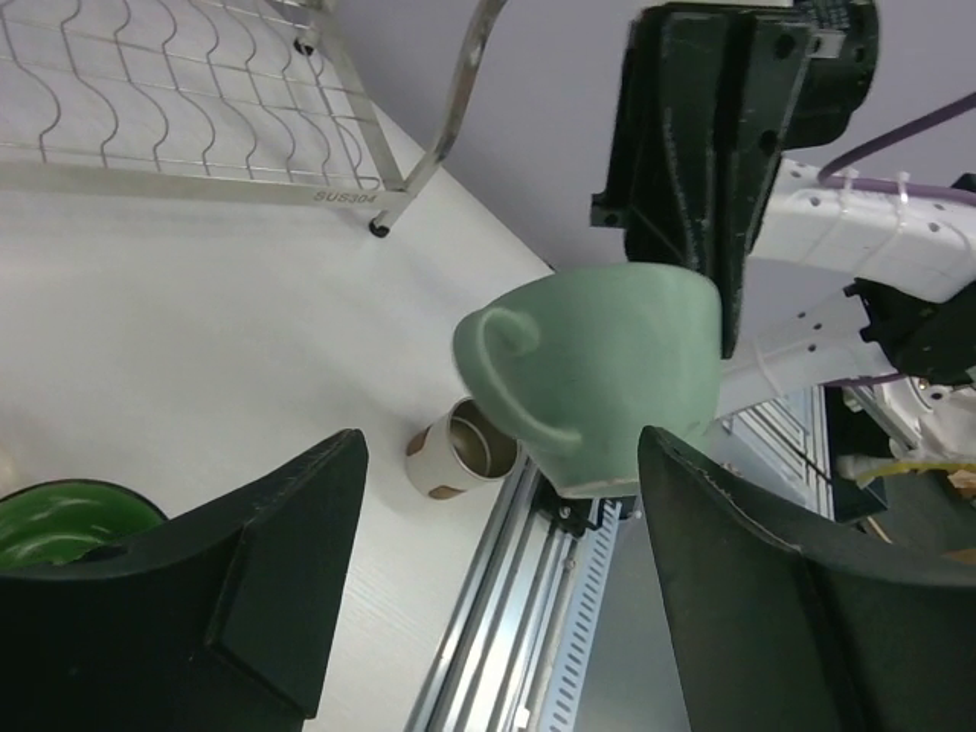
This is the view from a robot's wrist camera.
<question>which direction in depth does the glossy green-lined mug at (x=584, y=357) travel to get to the dish rack at (x=202, y=99): farther from the camera or closer to it?</question>
<answer>farther</answer>
<question>Is the glossy green-lined mug skinnier than 10 cm?</question>
<answer>yep</answer>
<question>The dish rack at (x=202, y=99) is fixed in place; which horizontal direction should the glossy green-lined mug be shifted to reach it?</question>
<answer>left</answer>
<question>The direction from the glossy green-lined mug to the dish rack at (x=202, y=99) in the image: down or up?</question>
<answer>up</answer>
